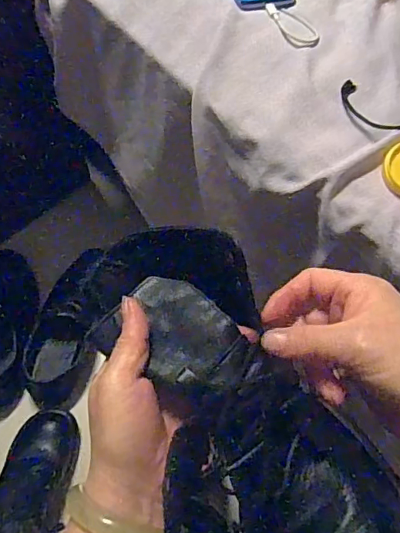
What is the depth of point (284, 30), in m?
0.524
